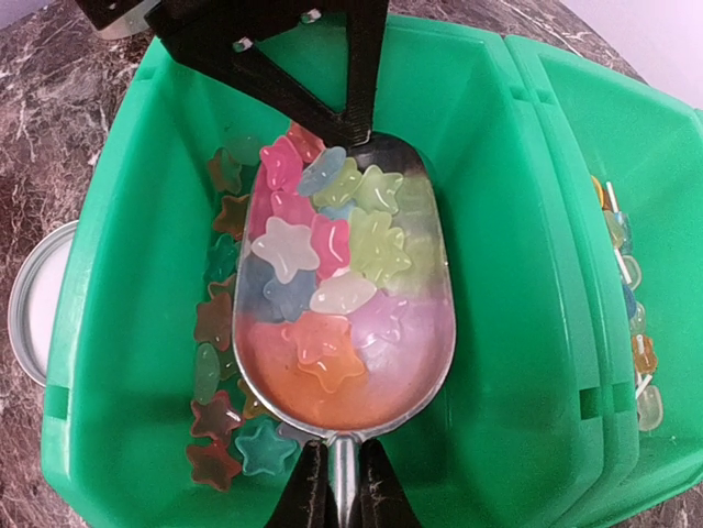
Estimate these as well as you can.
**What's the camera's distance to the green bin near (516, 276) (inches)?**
~3.7 inches.

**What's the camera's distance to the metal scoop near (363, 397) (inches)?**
~3.7 inches.

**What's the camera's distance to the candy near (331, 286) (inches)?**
~4.2 inches.

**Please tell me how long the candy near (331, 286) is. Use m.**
~0.018 meters.

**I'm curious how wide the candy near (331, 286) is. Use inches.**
~0.5 inches.

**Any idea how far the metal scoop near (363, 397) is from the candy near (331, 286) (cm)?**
~3.3 centimeters.

